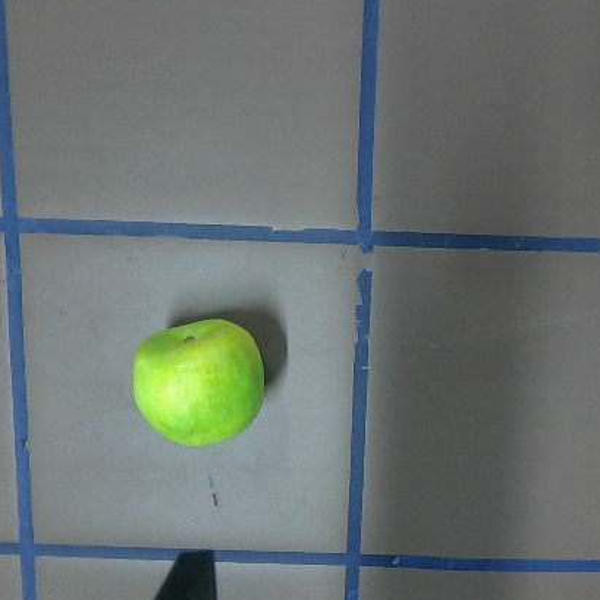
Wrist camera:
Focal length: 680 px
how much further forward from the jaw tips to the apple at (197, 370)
~24.5 cm

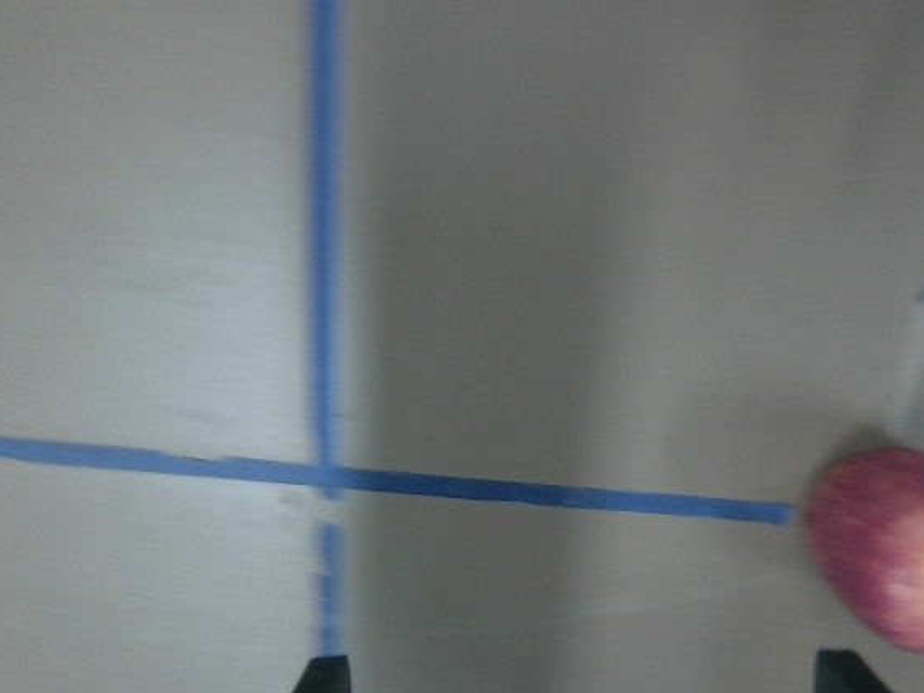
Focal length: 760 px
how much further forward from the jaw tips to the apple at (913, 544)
~12.2 cm

